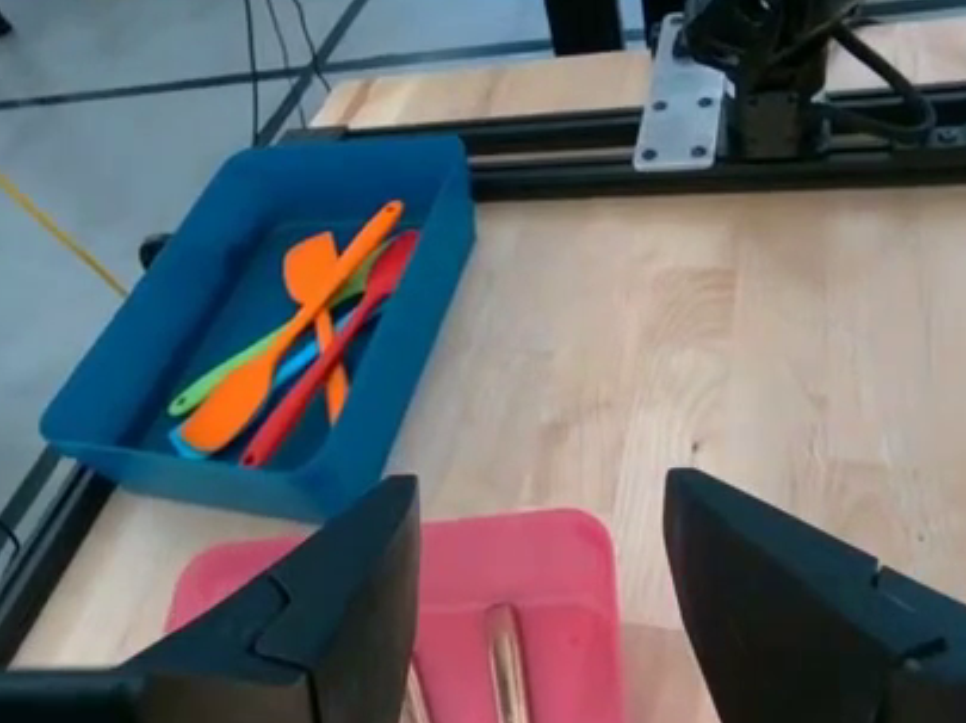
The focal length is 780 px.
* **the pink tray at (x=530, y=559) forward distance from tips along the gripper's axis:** 180 mm.
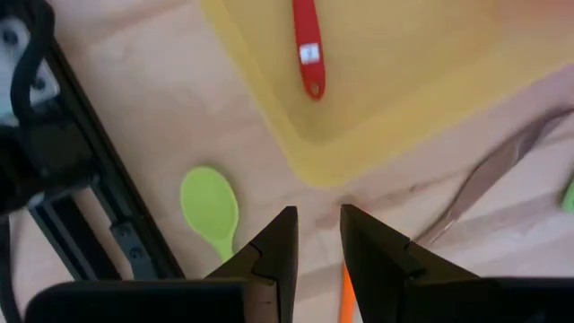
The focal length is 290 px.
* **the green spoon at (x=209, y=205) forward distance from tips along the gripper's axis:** 117 mm.
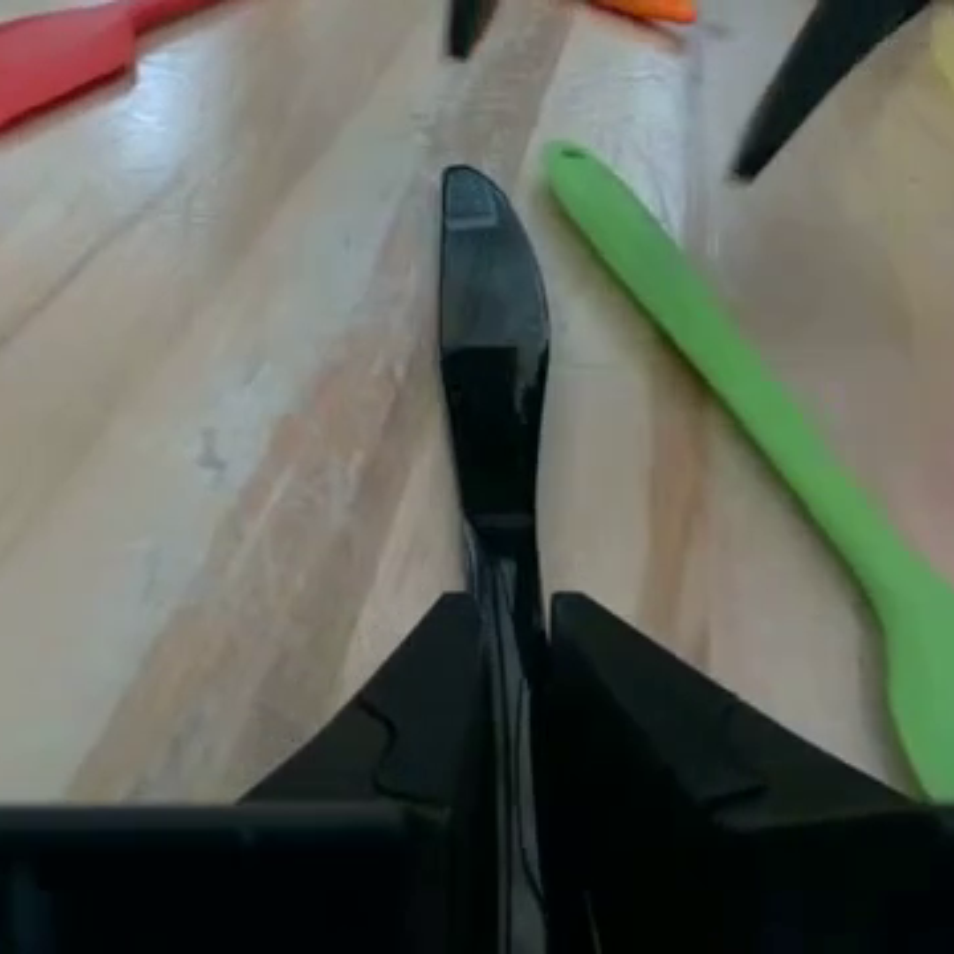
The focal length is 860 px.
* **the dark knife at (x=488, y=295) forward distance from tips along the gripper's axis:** 56 mm.
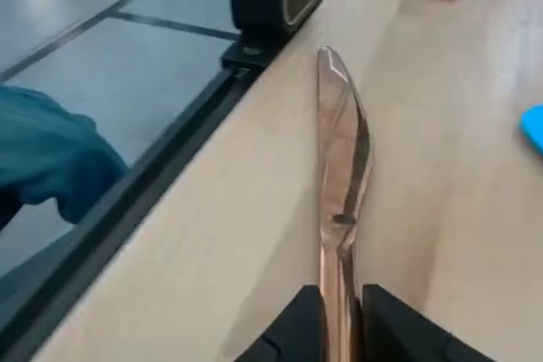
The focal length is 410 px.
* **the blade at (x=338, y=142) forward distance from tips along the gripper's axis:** 47 mm.
